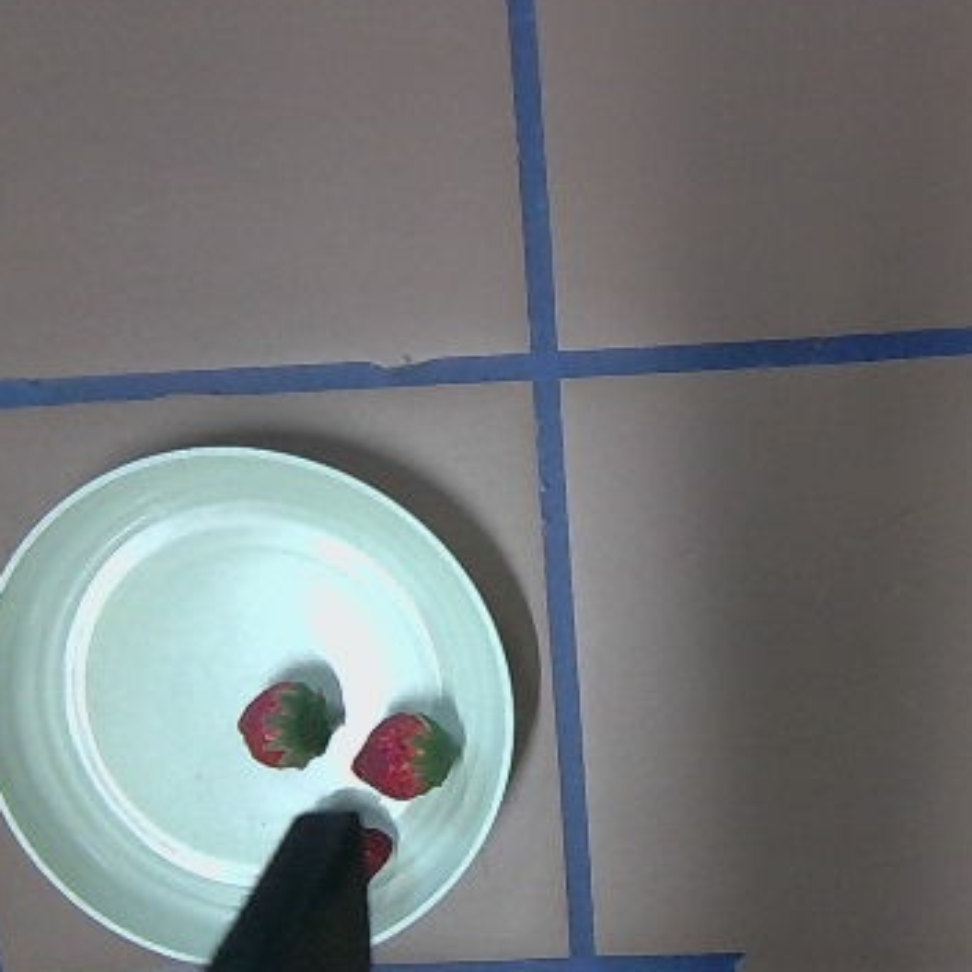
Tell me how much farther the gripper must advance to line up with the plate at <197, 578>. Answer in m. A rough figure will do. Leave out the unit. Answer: 0.31
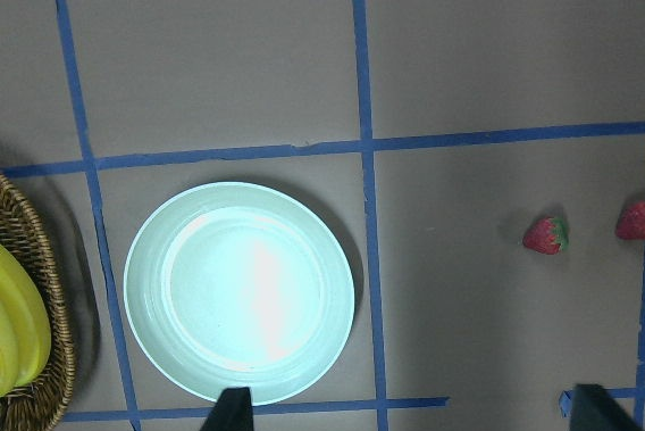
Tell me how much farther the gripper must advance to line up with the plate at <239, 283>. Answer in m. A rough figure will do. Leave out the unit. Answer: 0.30
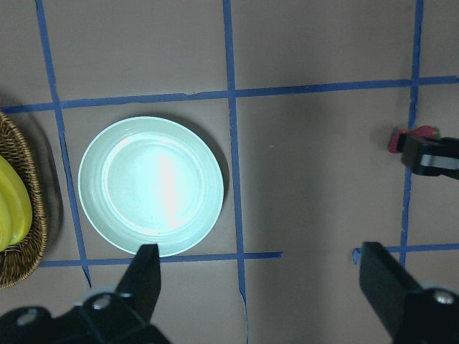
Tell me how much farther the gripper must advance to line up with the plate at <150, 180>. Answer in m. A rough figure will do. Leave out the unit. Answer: 0.30
